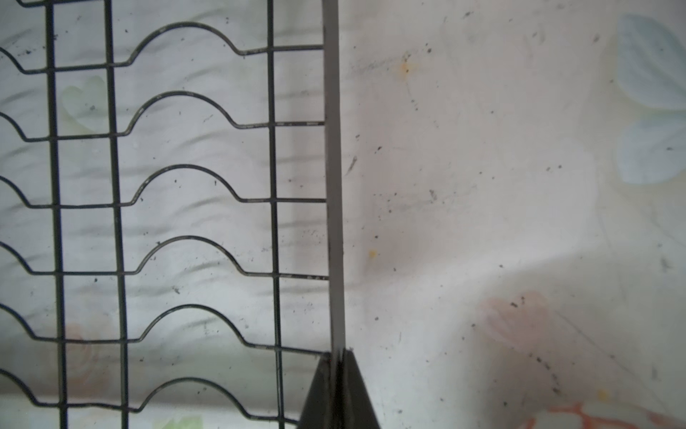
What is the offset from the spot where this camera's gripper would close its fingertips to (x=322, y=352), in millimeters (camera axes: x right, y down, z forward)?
(-7, 20, 51)

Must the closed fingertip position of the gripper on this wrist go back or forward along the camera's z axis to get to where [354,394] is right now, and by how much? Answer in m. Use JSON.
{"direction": "back", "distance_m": 0.027}

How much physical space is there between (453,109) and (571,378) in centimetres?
15.1

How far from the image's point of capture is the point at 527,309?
0.436 feet

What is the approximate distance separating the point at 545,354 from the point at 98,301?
27.3 centimetres

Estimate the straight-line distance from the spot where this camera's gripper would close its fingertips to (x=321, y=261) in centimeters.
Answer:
5.9

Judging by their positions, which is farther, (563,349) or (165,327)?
(165,327)

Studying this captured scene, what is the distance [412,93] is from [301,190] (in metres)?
0.083

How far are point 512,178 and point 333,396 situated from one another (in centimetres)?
13.8

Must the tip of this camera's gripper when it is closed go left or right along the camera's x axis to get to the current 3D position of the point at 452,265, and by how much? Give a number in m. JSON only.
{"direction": "right", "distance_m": 0.067}

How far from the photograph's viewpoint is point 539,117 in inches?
5.18

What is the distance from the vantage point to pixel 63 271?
0.520ft

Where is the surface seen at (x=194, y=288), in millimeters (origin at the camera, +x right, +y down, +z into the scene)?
(-89, 36, 150)

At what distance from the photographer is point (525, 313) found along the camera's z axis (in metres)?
0.133

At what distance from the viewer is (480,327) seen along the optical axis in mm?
136

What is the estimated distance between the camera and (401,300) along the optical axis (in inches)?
5.51

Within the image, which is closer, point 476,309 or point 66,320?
point 476,309

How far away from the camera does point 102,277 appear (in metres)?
0.156

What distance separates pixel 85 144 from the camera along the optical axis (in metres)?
0.153

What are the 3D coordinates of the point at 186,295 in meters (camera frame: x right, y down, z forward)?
(-0.094, 0.040, 0.151)

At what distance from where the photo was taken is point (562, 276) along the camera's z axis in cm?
13.1

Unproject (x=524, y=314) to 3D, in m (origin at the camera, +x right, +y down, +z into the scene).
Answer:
(0.105, 0.045, 0.133)

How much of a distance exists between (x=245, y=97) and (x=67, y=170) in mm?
126

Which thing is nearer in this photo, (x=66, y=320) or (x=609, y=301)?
(x=609, y=301)

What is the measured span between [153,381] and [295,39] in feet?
0.720
